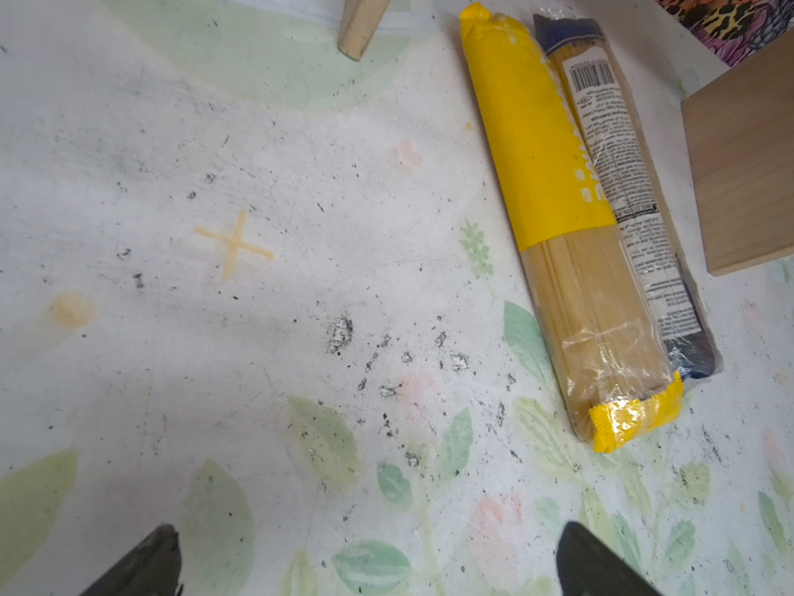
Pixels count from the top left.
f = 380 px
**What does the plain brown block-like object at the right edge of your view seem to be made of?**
Wood

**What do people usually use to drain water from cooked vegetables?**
A colander

**Does the slim dark-ended bag at column 637, row 195 lie left or right of the jaws?**
right

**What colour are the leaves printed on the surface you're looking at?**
The printed leaves are pale green.

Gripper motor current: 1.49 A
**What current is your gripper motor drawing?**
1.49 A

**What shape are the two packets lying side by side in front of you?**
They are long and narrow.

